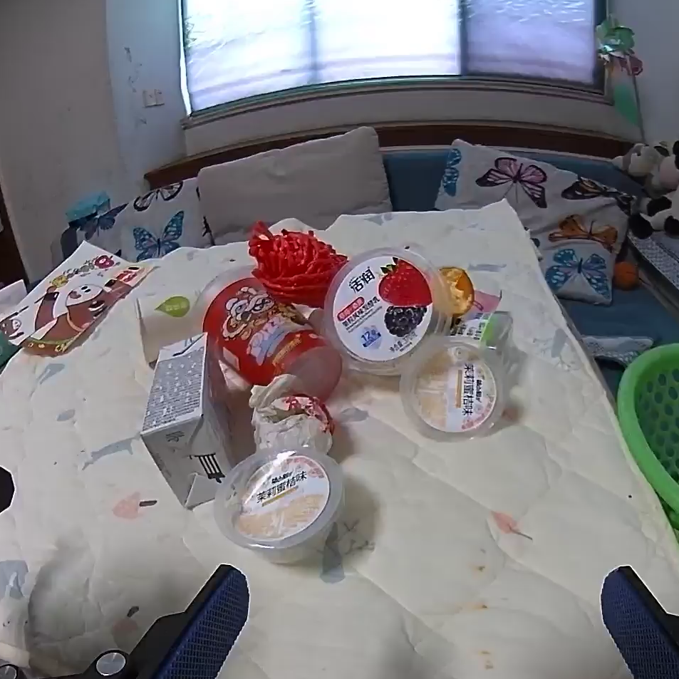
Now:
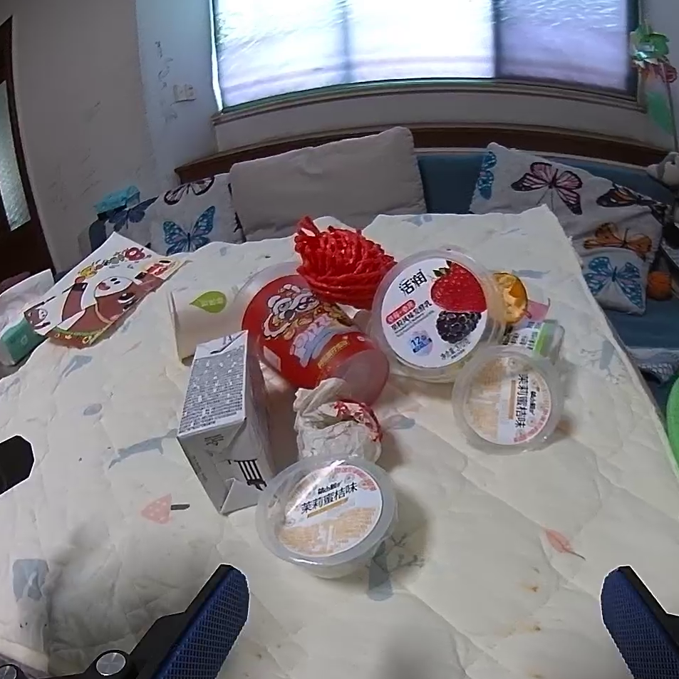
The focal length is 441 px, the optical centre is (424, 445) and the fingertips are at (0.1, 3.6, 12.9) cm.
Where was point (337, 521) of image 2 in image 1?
[288, 508]
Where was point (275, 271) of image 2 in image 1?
[233, 275]
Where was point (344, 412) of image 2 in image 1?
[295, 405]
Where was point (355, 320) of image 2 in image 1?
[309, 319]
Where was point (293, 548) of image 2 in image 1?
[248, 535]
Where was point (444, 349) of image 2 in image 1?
[393, 342]
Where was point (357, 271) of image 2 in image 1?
[308, 271]
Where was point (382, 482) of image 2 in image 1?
[330, 470]
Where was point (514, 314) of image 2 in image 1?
[462, 306]
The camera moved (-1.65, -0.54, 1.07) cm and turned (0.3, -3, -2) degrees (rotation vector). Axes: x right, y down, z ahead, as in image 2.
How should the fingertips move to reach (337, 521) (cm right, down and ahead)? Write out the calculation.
In image 1: (288, 508)
Lens distortion: too large to triangulate
Estimated depth ≈ 20.0 cm
Right of the camera = (x - centre x) × depth / focal length = (337 - 424) × 20.0 / 441 = -3.9 cm
Down from the camera = (y - centre y) × depth / focal length = (521 - 445) × 20.0 / 441 = 3.4 cm
Offset = (right, down, depth) - fingertips = (-3.9, 3.4, 20.0) - (0.1, 3.6, 12.9) = (-4.0, -0.2, 7.1) cm
If I closed now, would that point be between the fingertips? no
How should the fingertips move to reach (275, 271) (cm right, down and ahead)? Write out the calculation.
In image 1: (233, 275)
Lens distortion: too large to triangulate
Estimated depth ≈ 30.1 cm
Right of the camera ≈ -11.3 cm
Down from the camera ≈ -13.2 cm
Offset = (right, down, depth) - fingertips = (-11.3, -13.2, 30.1) - (0.1, 3.6, 12.9) = (-11.4, -16.8, 17.2) cm
If I closed now, would that point be between the fingertips? no
